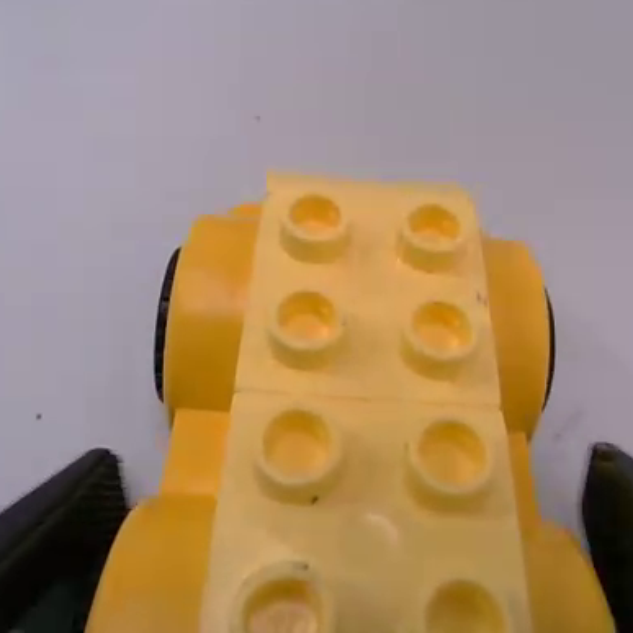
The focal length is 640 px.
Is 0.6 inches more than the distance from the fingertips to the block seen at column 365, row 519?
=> No
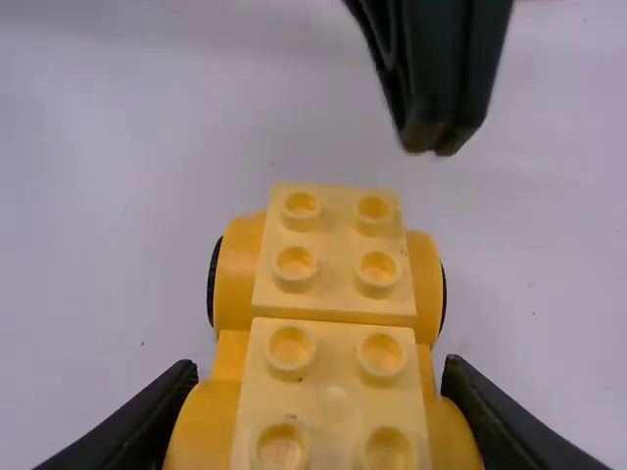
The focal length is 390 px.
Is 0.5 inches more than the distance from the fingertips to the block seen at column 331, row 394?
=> No
